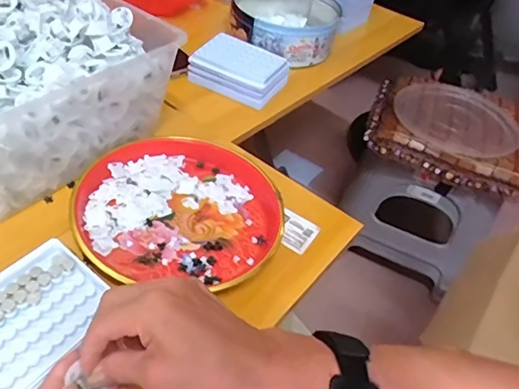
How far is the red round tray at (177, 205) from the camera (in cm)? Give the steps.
Opposite edges: (69, 214), (283, 214)
Real span ≈ 23.6 cm
Span in pixels = 283 - 69 = 214 px
Focal length ≈ 490 px
Distance from the camera = focal length · real span / span in pixels = 490 · 23.6 / 214 = 54.0 cm
